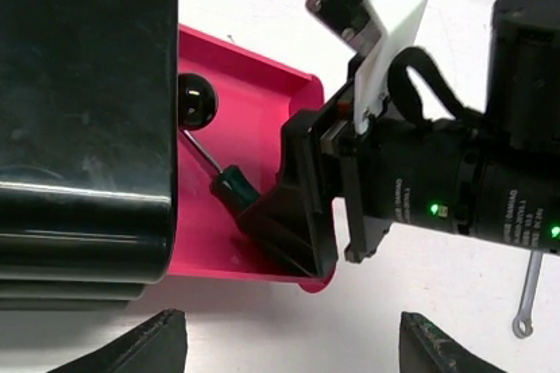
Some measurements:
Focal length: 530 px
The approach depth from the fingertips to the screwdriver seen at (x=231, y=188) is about 0.193m.
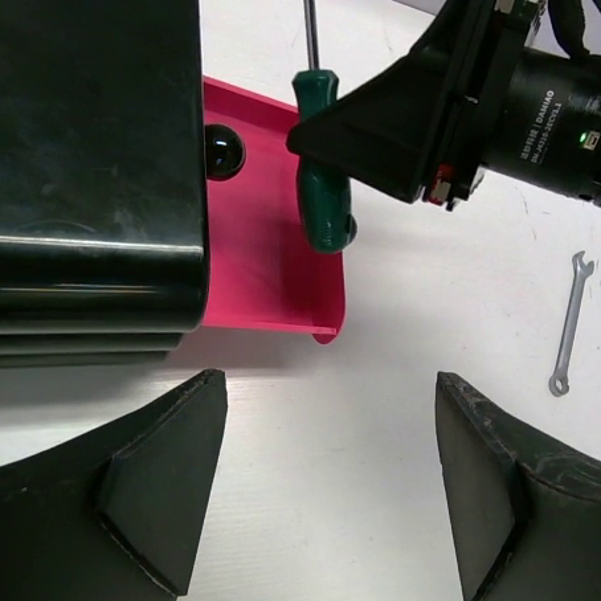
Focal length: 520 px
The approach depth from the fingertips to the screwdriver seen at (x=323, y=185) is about 0.153m.
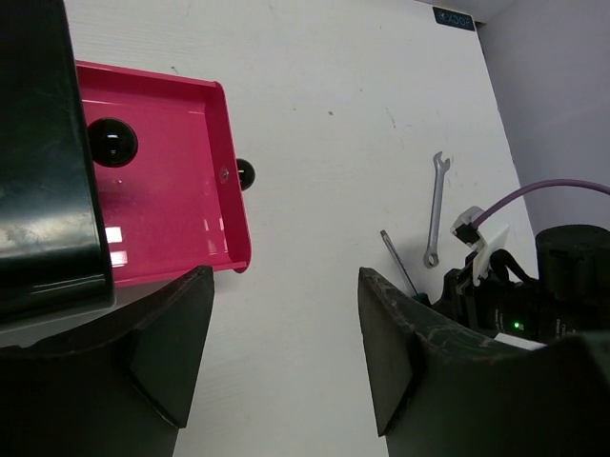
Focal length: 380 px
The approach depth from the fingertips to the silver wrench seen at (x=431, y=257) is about 0.234m.
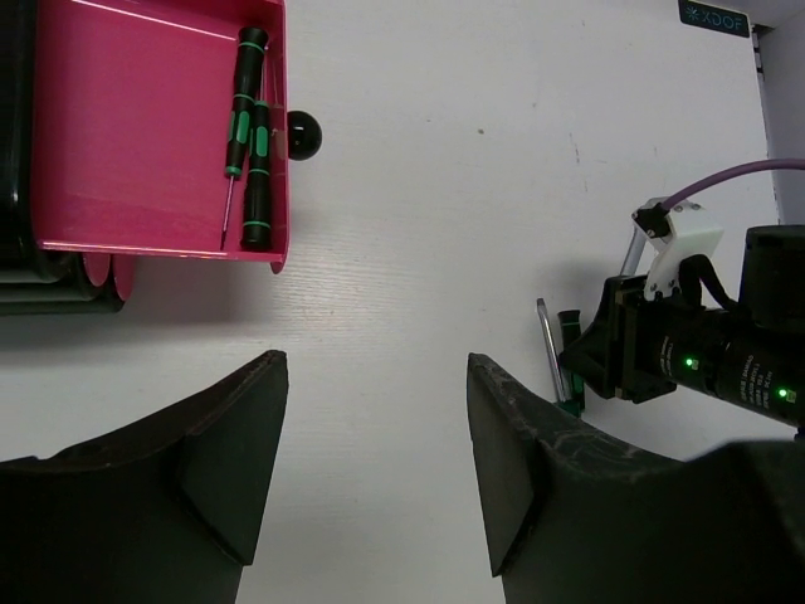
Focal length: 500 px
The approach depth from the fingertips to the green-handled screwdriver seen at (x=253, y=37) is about 0.246m.
